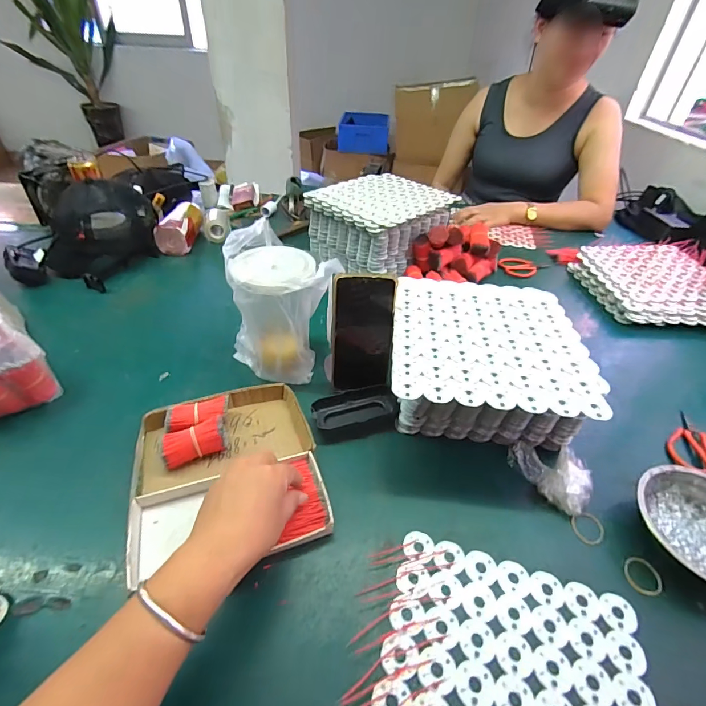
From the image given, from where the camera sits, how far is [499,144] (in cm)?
109.6

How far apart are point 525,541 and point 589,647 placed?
9.2cm

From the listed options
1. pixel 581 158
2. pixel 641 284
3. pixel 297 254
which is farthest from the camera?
pixel 581 158

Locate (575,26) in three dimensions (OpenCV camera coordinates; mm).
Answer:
(479, -703, 829)

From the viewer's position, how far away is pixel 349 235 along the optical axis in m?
0.747

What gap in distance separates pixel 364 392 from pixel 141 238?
0.596 m

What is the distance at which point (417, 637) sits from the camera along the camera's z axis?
32.9cm

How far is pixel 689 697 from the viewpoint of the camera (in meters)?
0.308

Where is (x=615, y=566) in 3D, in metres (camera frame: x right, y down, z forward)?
(0.260, 0.212, 0.381)

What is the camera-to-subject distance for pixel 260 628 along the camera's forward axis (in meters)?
0.332

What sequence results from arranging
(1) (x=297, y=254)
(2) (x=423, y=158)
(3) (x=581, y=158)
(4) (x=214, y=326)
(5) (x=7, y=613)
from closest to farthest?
(5) (x=7, y=613) → (1) (x=297, y=254) → (4) (x=214, y=326) → (3) (x=581, y=158) → (2) (x=423, y=158)

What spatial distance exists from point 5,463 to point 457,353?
529 mm

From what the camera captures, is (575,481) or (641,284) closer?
(575,481)

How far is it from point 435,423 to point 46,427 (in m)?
0.490

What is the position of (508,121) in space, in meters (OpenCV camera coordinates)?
(0.426, -0.633, 1.055)

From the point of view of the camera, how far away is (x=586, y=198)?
1.003m

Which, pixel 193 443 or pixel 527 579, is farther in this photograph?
pixel 193 443

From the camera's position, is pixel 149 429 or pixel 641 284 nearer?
pixel 149 429

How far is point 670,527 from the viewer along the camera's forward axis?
1.326 ft

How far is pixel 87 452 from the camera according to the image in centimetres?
44.7

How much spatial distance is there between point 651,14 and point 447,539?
157.3 centimetres

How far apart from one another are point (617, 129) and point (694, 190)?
0.887ft

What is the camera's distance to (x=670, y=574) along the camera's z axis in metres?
0.372
